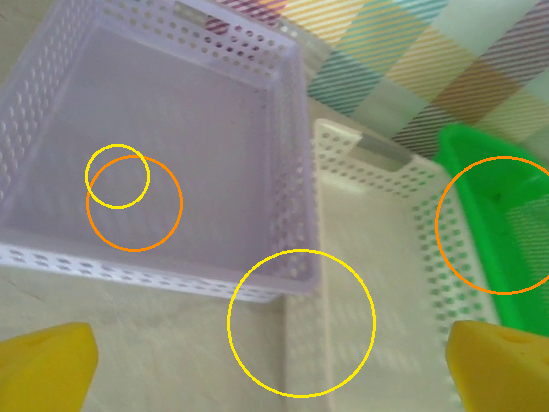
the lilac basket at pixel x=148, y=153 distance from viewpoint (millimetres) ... 361
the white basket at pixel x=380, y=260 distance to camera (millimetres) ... 433
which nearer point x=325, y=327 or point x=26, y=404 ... point x=26, y=404
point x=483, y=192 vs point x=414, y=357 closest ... point x=414, y=357
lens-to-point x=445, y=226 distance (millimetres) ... 437
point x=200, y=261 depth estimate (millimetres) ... 330
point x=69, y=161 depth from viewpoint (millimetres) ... 319
